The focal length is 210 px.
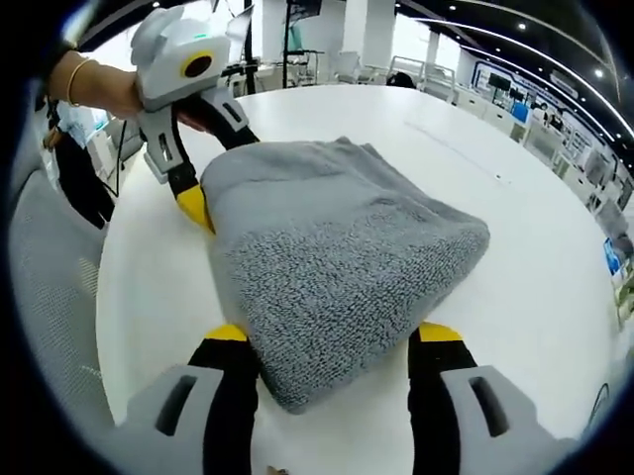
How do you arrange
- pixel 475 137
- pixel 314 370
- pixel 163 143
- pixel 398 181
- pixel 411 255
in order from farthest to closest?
pixel 475 137 > pixel 398 181 > pixel 163 143 > pixel 411 255 > pixel 314 370

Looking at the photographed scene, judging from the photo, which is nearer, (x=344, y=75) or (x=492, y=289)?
(x=492, y=289)

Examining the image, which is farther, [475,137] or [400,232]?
[475,137]

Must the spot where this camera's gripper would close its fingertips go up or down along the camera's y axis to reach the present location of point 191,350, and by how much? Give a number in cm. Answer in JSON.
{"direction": "down", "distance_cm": 2.5}

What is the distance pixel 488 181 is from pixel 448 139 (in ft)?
0.504

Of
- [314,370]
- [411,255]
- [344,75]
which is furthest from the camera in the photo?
[344,75]

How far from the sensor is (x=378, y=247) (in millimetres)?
112

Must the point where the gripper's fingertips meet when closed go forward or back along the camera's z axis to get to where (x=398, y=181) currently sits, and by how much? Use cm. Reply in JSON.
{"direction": "forward", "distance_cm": 5.3}

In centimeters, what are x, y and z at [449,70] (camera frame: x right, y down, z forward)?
(155.1, -206.0, 175.0)

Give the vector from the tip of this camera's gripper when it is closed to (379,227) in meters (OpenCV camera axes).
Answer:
(0.021, -0.058, 0.001)

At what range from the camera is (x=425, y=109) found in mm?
536

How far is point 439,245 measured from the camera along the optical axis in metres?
0.103

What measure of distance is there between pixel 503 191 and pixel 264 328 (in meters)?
0.374

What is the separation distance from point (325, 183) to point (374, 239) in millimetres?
75

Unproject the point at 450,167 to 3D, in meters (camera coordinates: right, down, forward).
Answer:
(0.188, -0.098, 0.275)

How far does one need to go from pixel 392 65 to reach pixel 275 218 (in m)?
3.139

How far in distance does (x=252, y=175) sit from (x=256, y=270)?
0.086m

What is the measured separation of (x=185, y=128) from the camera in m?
0.380

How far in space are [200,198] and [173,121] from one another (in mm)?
78

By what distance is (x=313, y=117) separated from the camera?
1.236 ft

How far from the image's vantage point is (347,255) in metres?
0.109

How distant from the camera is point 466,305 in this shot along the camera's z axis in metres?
0.133

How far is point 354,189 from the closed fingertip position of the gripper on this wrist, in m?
0.098

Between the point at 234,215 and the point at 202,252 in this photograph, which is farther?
the point at 202,252

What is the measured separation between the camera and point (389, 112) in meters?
0.444

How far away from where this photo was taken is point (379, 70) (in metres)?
2.635

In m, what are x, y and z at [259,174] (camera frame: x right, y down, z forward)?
(-0.055, -0.046, 0.159)
